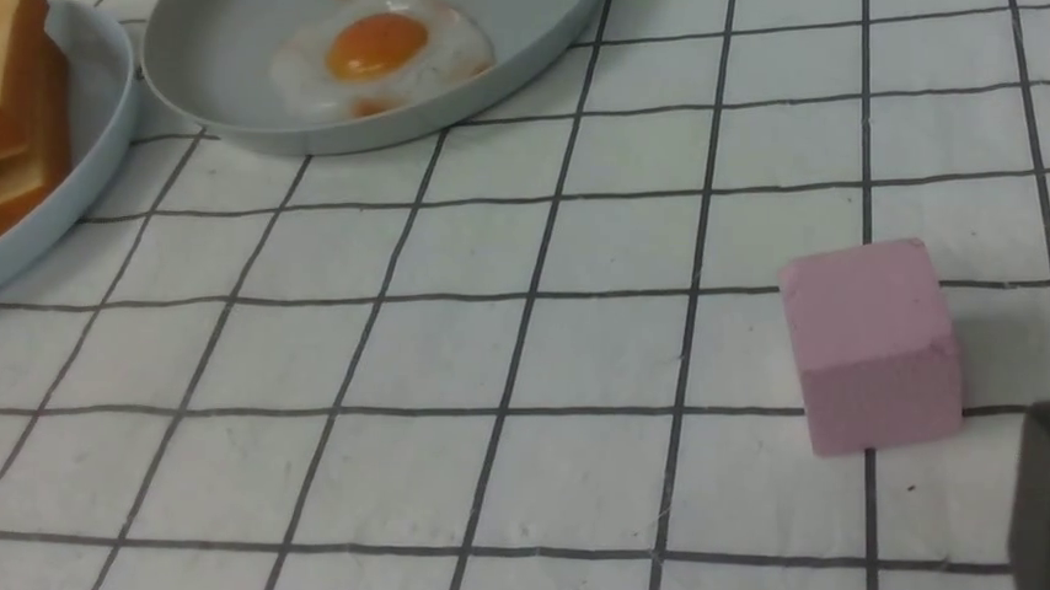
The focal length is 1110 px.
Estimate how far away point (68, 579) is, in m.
0.285
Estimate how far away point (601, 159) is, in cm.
35.8
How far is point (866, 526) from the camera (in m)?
0.252
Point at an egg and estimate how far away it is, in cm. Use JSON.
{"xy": [397, 46], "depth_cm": 41.1}
